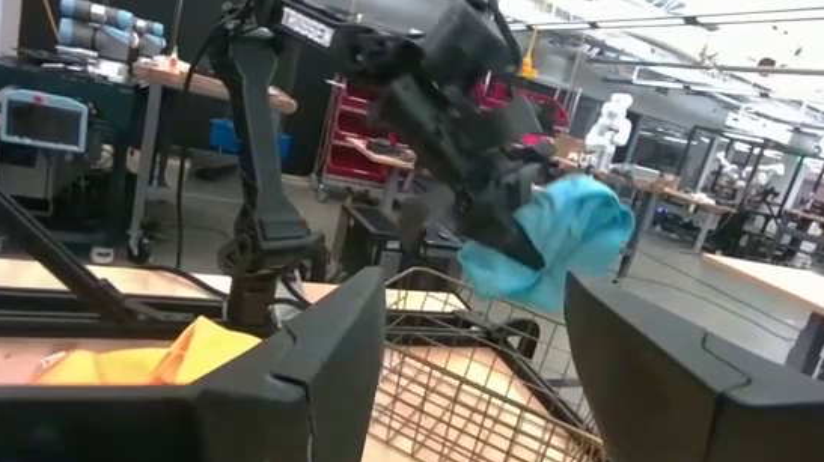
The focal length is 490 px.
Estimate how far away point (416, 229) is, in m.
0.371
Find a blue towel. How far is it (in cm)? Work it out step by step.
Location: (574, 218)
Edge pixels: (486, 297), (618, 200)
Apparent size = √((618 − 486)² + (297 − 200)²) = 164 px
Physical size ≈ 13.6 cm
Depth = focal length × physical size ÷ apparent size = 490 × 13.6 ÷ 164 = 40.6 cm
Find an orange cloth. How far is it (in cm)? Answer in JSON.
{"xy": [207, 346], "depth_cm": 48.7}
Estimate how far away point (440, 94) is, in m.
0.435
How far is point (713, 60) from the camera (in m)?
4.956
